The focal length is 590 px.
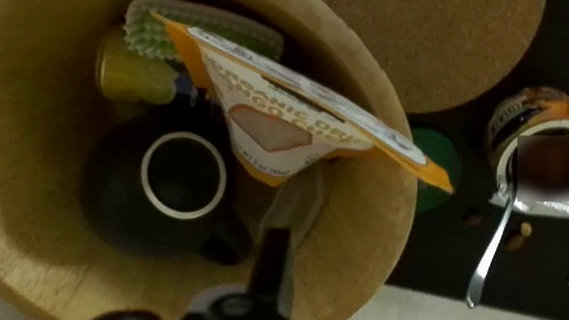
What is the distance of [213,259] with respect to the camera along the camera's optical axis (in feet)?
1.552

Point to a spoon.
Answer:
(487, 258)

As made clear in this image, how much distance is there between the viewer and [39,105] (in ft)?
1.465

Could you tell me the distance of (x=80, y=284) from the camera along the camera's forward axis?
0.452 metres

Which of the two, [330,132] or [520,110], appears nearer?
[330,132]

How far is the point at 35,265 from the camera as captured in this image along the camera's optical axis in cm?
43.7

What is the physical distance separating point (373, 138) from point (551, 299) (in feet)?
1.411

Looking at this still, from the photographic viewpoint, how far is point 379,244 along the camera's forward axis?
38.7cm

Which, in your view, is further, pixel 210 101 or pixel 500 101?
pixel 500 101

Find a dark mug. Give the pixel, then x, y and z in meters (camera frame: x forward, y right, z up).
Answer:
[117,193], at (0.406, -0.111, -0.023)

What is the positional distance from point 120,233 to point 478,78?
0.297 metres

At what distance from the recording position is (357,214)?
416mm

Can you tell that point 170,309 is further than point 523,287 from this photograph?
No

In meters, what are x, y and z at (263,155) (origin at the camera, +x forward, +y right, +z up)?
(0.381, -0.013, 0.002)

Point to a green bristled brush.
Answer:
[149,31]

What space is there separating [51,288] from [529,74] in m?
0.401

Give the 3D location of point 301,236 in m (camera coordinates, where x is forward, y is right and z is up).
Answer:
(0.459, 0.014, -0.060)

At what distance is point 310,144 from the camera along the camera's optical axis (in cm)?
35.7

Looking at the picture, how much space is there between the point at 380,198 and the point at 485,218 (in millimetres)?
202

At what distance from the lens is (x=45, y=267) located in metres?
0.442
